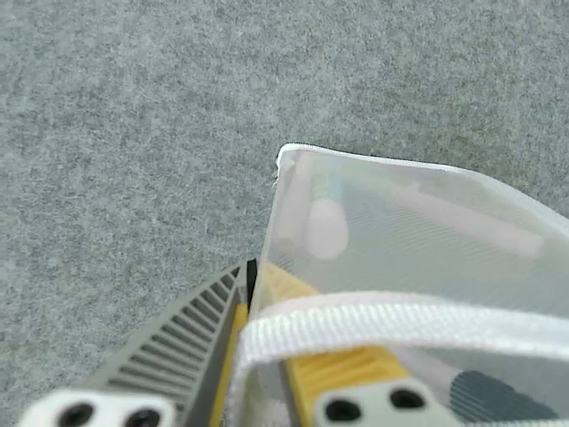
Can you tell how far the surface at (253, 302) is from the camera?
=> 11.6 cm, roughly.
Estimate how far from the lens the surface at (475, 118) is.
=> 29.3 cm or so.
What's the spatial distance between the surface at (253, 302) and the surface at (247, 20)?
=> It comes to 20.3 cm.
Camera distance of the surface at (562, 168)?
=> The depth is 31.0 cm.
What is the Euclidean distance between the surface at (142, 197) and the surface at (562, 168)?
=> It comes to 30.8 cm.
depth of the surface at (350, 42)
=> Around 27.1 cm.
Find the depth of the surface at (247, 20).
=> Maybe 25.7 cm.
In this picture, how far from the camera is the surface at (142, 197)?
=> Maybe 24.7 cm.
